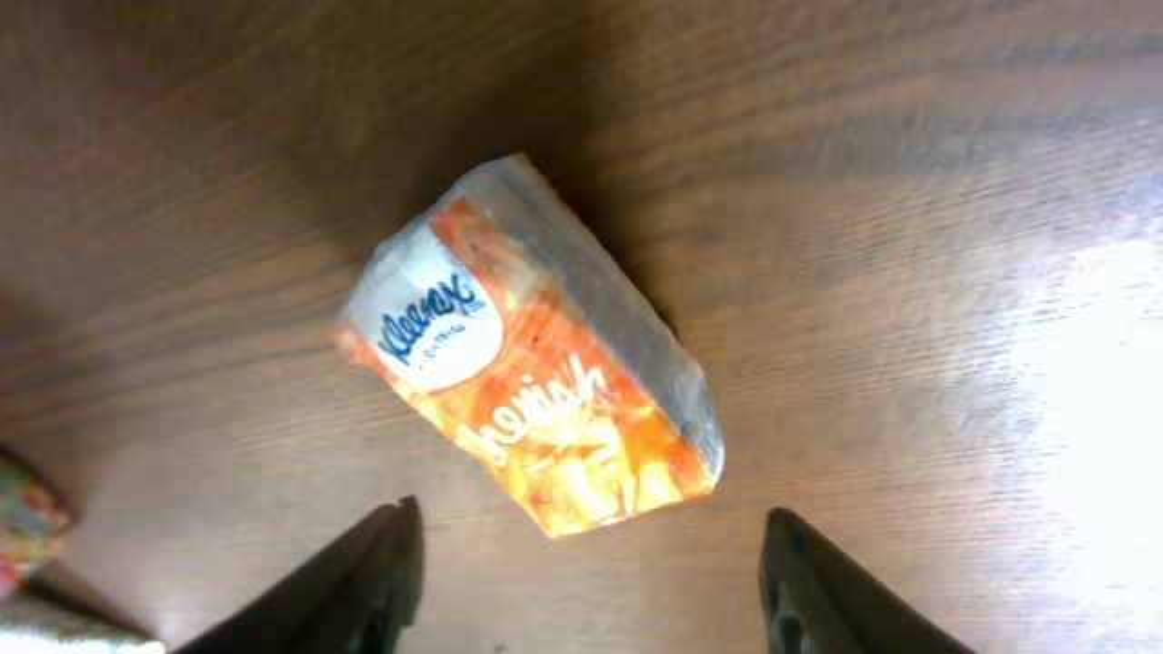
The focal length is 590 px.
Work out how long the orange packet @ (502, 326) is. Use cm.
7.3 cm
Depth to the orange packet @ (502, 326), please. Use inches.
4.1 in
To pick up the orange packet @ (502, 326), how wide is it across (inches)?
1.9 in
